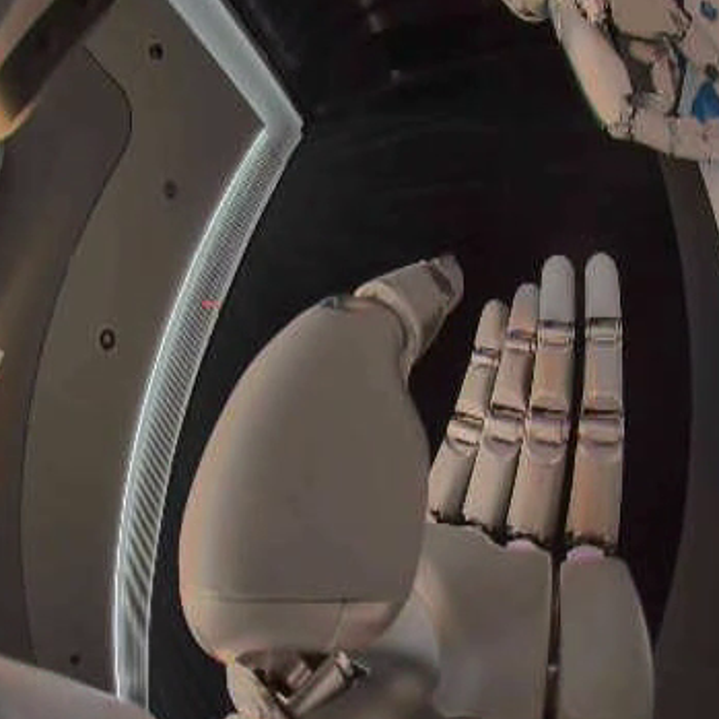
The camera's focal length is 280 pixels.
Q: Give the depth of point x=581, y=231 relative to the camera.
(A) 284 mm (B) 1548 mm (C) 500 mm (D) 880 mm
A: (C)
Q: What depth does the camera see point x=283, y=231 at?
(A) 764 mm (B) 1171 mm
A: (B)
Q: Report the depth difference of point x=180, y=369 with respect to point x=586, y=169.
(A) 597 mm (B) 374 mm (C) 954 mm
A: (A)
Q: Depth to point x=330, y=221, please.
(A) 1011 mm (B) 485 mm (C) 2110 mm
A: (A)
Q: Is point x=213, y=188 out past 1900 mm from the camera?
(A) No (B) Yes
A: (A)
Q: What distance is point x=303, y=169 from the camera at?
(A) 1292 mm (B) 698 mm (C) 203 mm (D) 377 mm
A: (A)
